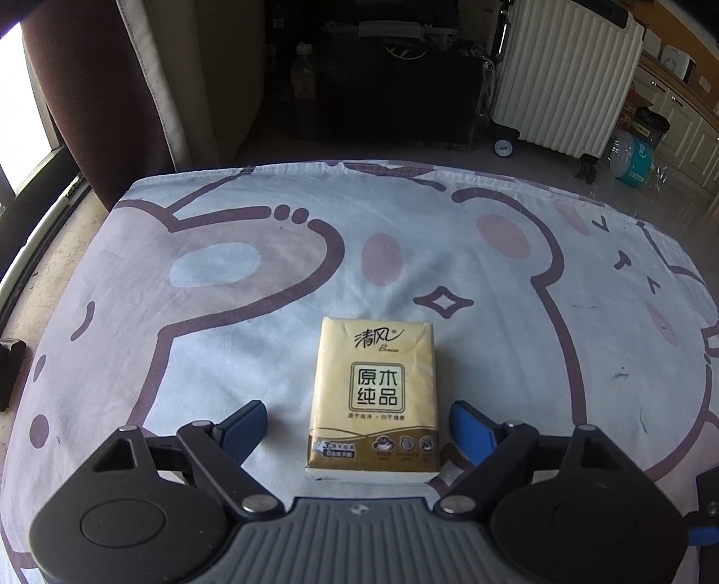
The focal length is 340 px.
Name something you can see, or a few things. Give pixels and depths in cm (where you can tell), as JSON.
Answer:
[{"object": "cartoon-print sheet", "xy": [225, 315], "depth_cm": 18.7}, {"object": "yellow tissue pack", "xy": [374, 398], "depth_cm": 13.6}, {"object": "brown curtain", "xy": [90, 90]}, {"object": "white ribbed suitcase", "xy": [562, 77], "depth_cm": 49.6}, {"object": "dark case", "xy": [396, 90], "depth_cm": 54.1}]

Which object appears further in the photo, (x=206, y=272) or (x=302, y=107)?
(x=302, y=107)

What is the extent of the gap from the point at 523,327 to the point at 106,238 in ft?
1.113

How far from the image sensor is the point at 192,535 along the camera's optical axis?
47 millimetres

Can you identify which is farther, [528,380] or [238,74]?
[238,74]

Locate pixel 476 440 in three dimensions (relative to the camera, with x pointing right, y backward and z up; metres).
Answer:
(0.046, -0.119, -0.044)

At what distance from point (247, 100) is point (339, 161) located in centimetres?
42.5

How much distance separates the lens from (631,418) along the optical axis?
15.9 cm

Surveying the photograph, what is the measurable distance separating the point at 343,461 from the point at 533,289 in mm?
176

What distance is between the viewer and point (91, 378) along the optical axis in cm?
15.9

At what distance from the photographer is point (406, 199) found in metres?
0.249

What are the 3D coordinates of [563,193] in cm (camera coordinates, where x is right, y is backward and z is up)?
(20.7, -27.2, 13.6)

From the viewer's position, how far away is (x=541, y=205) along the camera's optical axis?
0.870 ft

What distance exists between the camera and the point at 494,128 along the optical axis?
655 millimetres

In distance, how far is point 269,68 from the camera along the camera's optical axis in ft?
1.932

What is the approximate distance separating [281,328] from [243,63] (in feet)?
1.811

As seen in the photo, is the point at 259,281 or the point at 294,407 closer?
the point at 294,407

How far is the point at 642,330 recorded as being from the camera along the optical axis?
0.201 meters
